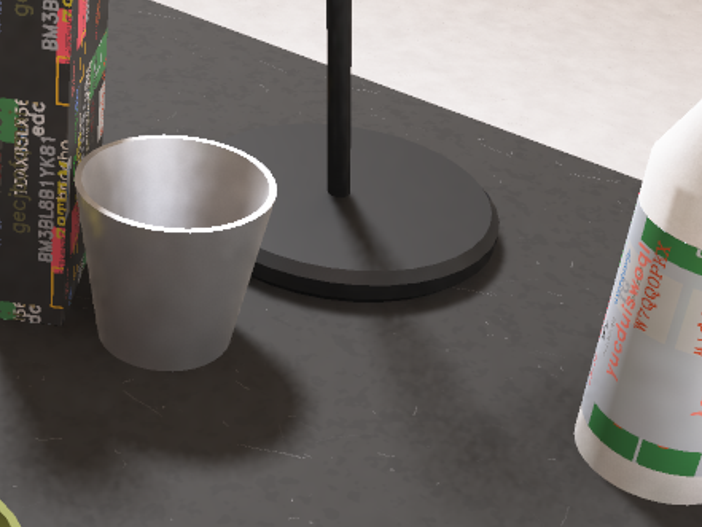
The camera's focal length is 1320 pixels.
In this picture, how far from the camera is the point at 15,384?
[A] 14.6 centimetres
[B] 55.3 centimetres
[C] 28.4 centimetres
[B]
If you stretched a string from the point at 600,460 straight to the box at 42,89, how long would it be?
[A] 19.1 centimetres
[B] 27.5 centimetres
[B]
Can you tell if the point at 618,304 is more than 93 centimetres away from the camera?
[A] Yes
[B] No
[B]
In this picture, how far from the camera is the box at 42,89?
[A] 241.9 centimetres
[B] 24.9 centimetres
[C] 113.4 centimetres
[D] 53.2 centimetres
[D]
